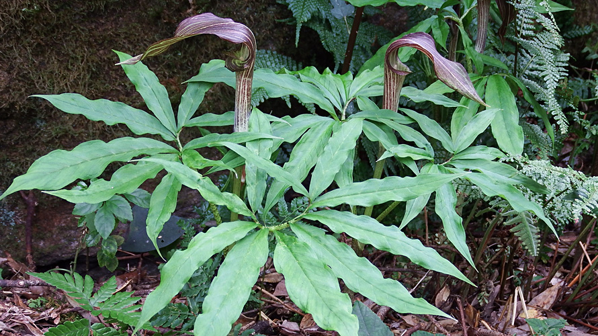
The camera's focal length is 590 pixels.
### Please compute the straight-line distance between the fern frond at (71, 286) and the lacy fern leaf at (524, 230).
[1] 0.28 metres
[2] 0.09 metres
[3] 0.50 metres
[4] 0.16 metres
3

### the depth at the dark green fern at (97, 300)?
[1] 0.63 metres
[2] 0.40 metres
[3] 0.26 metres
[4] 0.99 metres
1

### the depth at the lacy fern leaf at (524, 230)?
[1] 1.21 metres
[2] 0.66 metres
2

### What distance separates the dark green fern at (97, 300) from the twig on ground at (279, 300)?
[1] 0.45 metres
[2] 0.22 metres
2

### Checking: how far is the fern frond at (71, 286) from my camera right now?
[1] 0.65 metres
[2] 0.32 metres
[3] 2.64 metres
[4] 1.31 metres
1

